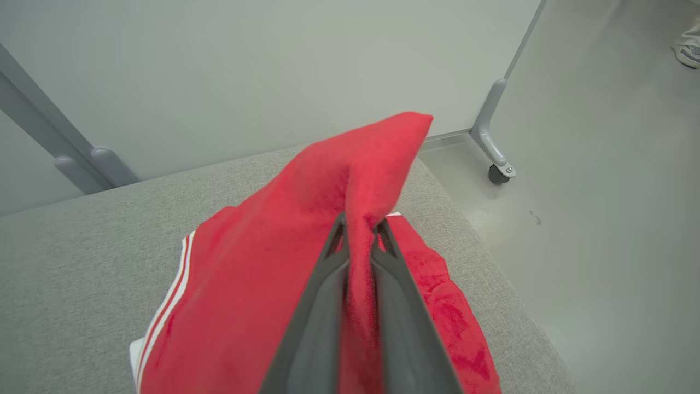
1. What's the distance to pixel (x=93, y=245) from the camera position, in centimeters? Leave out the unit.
25.4
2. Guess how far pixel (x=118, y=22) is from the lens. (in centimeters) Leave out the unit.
33.8
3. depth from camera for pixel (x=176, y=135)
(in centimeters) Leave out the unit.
47.8
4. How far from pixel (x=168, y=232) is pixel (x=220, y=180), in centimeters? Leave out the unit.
7.9
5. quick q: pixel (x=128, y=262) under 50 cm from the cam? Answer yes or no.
Yes.
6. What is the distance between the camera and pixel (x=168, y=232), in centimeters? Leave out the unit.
26.7
